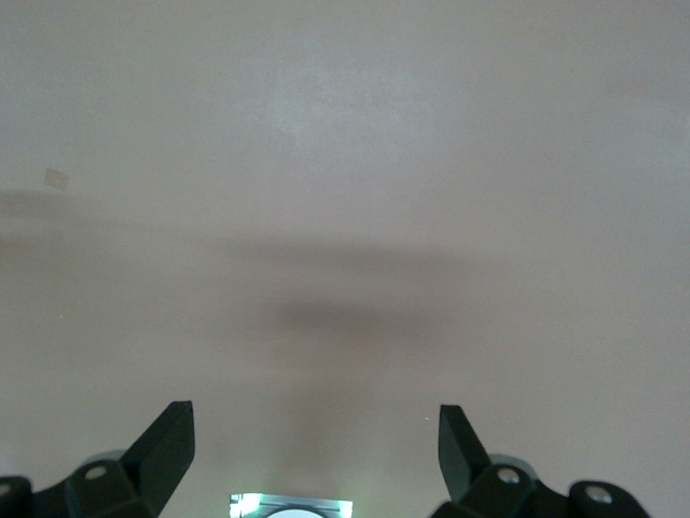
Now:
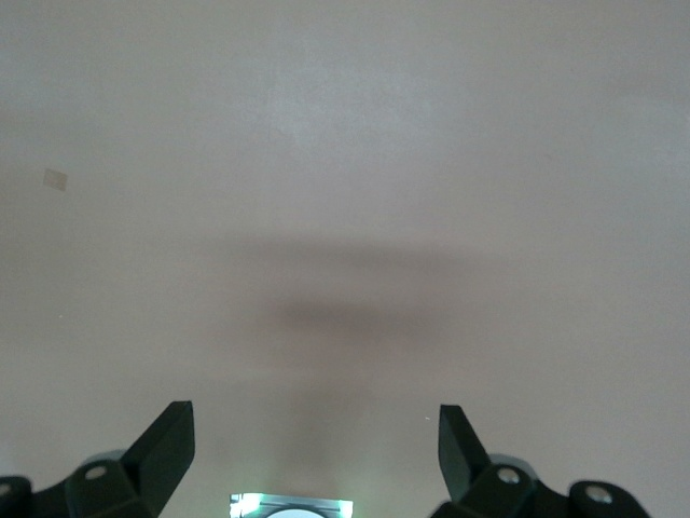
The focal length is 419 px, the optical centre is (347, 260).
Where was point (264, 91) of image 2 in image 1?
[265, 91]
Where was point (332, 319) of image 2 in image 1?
[332, 320]
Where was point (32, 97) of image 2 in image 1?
[34, 97]
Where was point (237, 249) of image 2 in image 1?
[238, 250]
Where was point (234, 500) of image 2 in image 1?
[234, 500]
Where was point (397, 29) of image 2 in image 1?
[397, 30]
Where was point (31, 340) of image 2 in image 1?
[32, 340]
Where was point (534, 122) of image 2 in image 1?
[534, 123]
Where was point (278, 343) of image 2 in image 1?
[279, 343]
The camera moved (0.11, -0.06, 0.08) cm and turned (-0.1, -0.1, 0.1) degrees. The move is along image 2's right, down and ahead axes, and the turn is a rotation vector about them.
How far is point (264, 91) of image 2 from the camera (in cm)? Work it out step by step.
Match in image 1: (265, 91)
Lens distortion: small
Corrected for the turn = (265, 91) rotated by (0.1, 0.1, -0.1) degrees = (265, 90)
Parallax in x = 265 − 264 = 1 px, too small to triangulate
Estimated depth ≈ 53.4 cm
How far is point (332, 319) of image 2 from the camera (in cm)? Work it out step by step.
Match in image 1: (332, 320)
Lens distortion: small
Corrected for the turn = (332, 320) rotated by (0.1, 0.1, -0.1) degrees = (333, 319)
Parallax in x = 333 − 332 = 1 px, too small to triangulate
Estimated depth ≈ 60.4 cm
